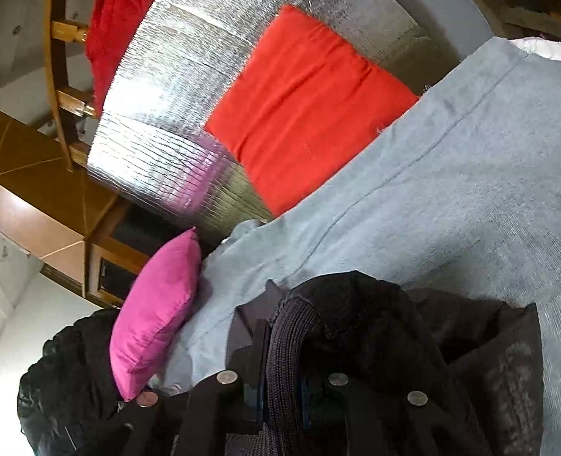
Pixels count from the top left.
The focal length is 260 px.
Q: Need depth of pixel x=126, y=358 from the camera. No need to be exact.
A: Around 44 centimetres
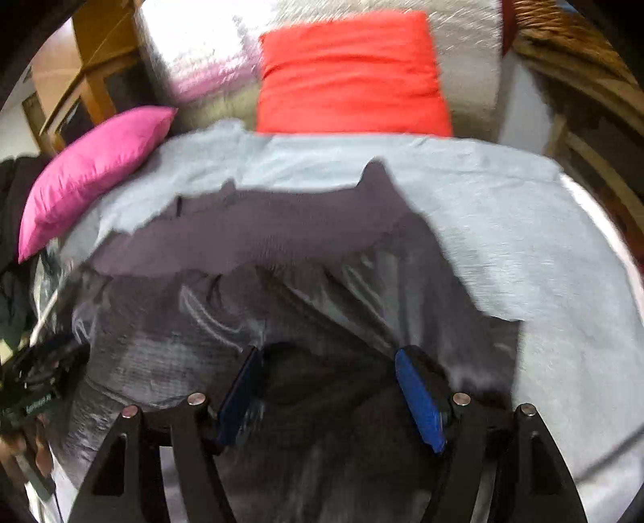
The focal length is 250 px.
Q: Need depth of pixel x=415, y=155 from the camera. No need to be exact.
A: Around 28 centimetres
